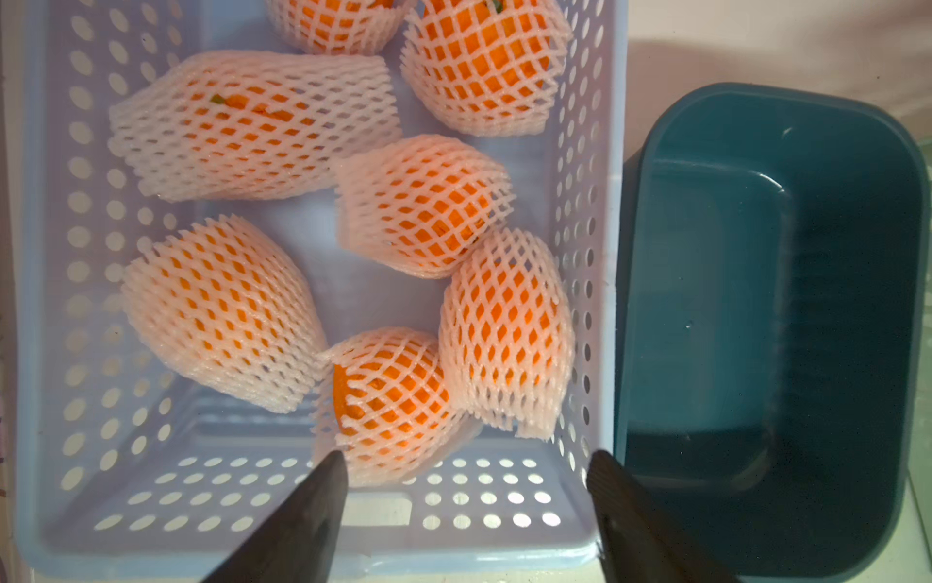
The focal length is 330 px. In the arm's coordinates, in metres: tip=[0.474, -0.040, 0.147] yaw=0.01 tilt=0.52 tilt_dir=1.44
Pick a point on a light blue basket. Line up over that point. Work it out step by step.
Light blue basket: at (157, 468)
Spot straight below the gripper: (457, 400)
Error right in the image ≈ -0.167 m
Error up in the image ≈ -0.040 m
Image right, in the arm's axes = (cos(yaw), sin(yaw)) = (cos(0.01), sin(0.01)) = (1.000, 0.010)
Image up, in the arm's axes = (-sin(yaw), cos(yaw)) = (-0.010, 1.000)
Move = error right · image right + error up · image up = -0.167 · (1.000, 0.010) + (-0.040) · (-0.010, 1.000) = (-0.167, -0.042) m
New position = tip + move = (0.474, -0.040) + (-0.167, -0.042) = (0.307, -0.082) m
Length of the move = √((-0.167)² + (-0.042)²) = 0.172 m
Lined up already (within 0.02 m)? 0.172 ≥ 0.02, so no
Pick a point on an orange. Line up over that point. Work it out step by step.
Orange: at (496, 59)
Spot straight below the gripper: (457, 400)
Error right in the image ≈ 0.019 m
Error up in the image ≈ 0.155 m
Image right, in the arm's axes = (cos(yaw), sin(yaw)) = (cos(0.01), sin(0.01)) = (1.000, 0.010)
Image up, in the arm's axes = (-sin(yaw), cos(yaw)) = (-0.010, 1.000)
Move = error right · image right + error up · image up = 0.019 · (1.000, 0.010) + 0.155 · (-0.010, 1.000) = (0.017, 0.155) m
New position = tip + move = (0.474, -0.040) + (0.017, 0.155) = (0.491, 0.115) m
Length of the move = √(0.017² + 0.155²) = 0.156 m
Lined up already (within 0.02 m)? 0.156 ≥ 0.02, so no
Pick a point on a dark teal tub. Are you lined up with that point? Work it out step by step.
Dark teal tub: at (778, 187)
Spot straight below the gripper: (457, 400)
Error right in the image ≈ 0.230 m
Error up in the image ≈ 0.121 m
Image right, in the arm's axes = (cos(yaw), sin(yaw)) = (cos(0.01), sin(0.01)) = (1.000, 0.010)
Image up, in the arm's axes = (-sin(yaw), cos(yaw)) = (-0.010, 1.000)
Move = error right · image right + error up · image up = 0.230 · (1.000, 0.010) + 0.121 · (-0.010, 1.000) = (0.229, 0.123) m
New position = tip + move = (0.474, -0.040) + (0.229, 0.123) = (0.703, 0.083) m
Length of the move = √(0.229² + 0.123²) = 0.260 m
Lined up (within 0.02 m)? 0.260 ≥ 0.02, so no
